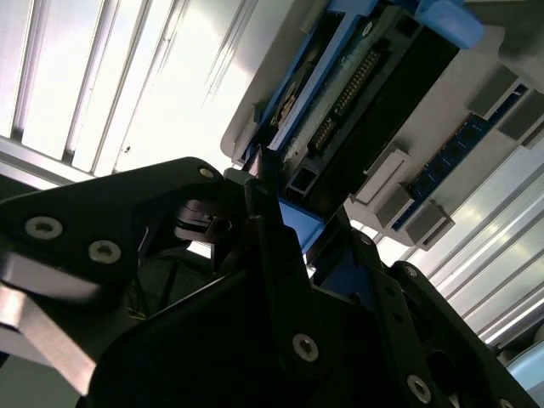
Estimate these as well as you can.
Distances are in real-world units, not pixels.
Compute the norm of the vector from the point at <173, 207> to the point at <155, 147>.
They're about 19.4 cm apart.

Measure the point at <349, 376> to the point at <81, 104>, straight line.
That's roughly 27.0 cm.

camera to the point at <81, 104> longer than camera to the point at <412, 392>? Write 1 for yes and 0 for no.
1

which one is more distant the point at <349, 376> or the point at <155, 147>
The more distant is the point at <155, 147>.

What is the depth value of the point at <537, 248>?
About 33.6 cm.

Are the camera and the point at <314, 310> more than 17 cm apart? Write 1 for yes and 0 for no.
0

